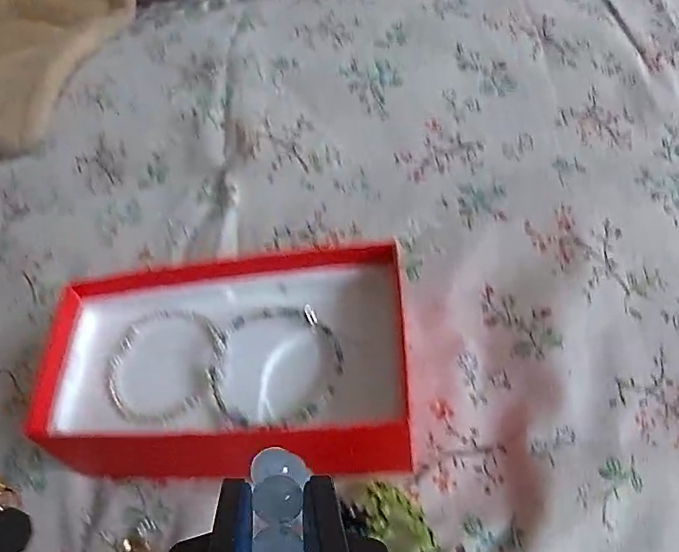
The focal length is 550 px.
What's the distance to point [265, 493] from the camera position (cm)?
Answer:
11.5 cm
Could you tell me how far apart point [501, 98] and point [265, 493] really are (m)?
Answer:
0.334 m
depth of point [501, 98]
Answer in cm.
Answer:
36.6 cm
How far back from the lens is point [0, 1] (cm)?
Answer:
50.2 cm
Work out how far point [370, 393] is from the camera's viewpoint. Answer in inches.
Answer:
9.0 in
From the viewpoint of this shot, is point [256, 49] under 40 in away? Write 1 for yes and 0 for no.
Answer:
1
